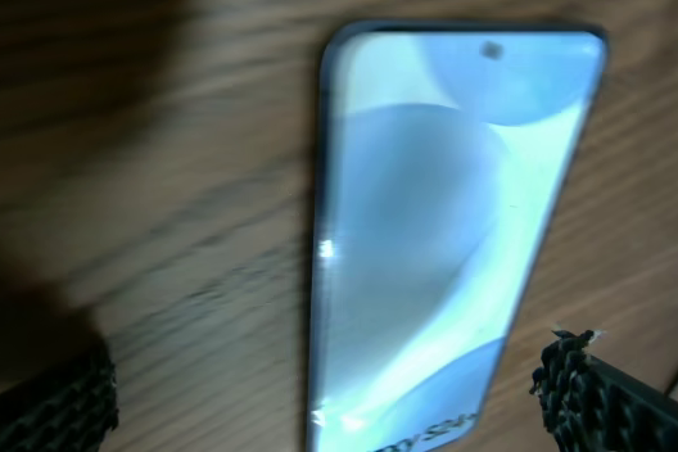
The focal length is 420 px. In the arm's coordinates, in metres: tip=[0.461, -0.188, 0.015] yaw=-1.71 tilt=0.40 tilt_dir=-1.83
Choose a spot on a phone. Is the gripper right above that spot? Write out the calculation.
Phone: pixel (456, 99)
Spot straight below the gripper: (282, 314)
Gap right in the image ~ 0.038 m
Gap up in the image ~ 0.056 m
Image right, in the arm's axes = (cos(yaw), sin(yaw)) = (cos(-1.71), sin(-1.71)) = (-0.139, -0.990)
Image up, in the arm's axes = (-sin(yaw), cos(yaw)) = (0.990, -0.139)
Move = gap right * image right + gap up * image up = 0.038 * (-0.139, -0.990) + 0.056 * (0.990, -0.139) = (0.050, -0.045) m
Goal = tip + move = (0.461, -0.188) + (0.050, -0.045) = (0.511, -0.233) m
Distance to move = sqrt(0.050**2 + (-0.045)**2) = 0.067 m
Lined up (within 0.02 m)? 0.067 >= 0.02, so no
